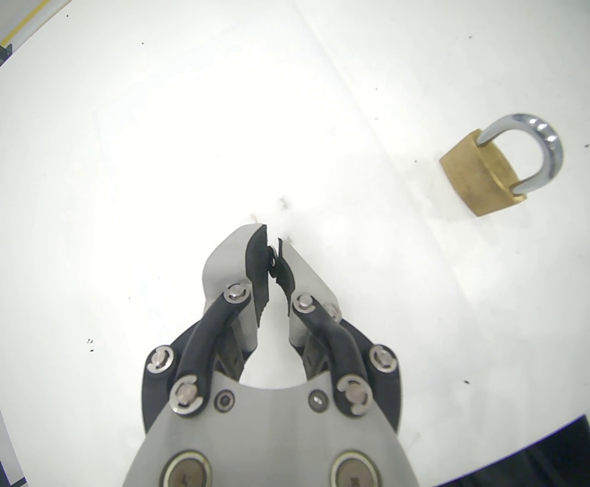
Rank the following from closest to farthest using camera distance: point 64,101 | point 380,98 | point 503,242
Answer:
point 503,242, point 380,98, point 64,101

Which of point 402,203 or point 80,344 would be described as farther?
point 80,344

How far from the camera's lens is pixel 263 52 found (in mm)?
170

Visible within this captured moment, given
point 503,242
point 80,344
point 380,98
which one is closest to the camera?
point 503,242

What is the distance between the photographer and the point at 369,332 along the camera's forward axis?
0.138 metres

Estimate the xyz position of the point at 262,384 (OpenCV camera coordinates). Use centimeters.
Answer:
(-1.2, 9.3, 14.6)

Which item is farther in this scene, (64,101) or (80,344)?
(64,101)

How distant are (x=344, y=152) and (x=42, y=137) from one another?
0.299m

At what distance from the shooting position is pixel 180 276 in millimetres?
164

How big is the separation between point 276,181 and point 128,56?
0.201 m

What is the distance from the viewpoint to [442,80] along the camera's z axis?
0.145 m

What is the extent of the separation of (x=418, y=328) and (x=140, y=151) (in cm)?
24.6

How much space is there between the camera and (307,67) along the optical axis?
0.162m

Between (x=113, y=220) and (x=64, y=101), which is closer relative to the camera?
(x=113, y=220)

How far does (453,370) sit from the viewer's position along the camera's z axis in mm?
129

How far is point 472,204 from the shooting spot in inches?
5.13

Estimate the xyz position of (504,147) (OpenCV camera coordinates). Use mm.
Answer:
(150, -65, 134)

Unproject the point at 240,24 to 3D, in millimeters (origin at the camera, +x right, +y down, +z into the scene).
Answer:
(-33, -189, 177)

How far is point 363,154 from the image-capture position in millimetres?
149

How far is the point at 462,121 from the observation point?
0.140 metres

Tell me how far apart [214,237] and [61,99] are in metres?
0.234

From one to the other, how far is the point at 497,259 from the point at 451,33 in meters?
0.167

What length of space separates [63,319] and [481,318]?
0.315 meters
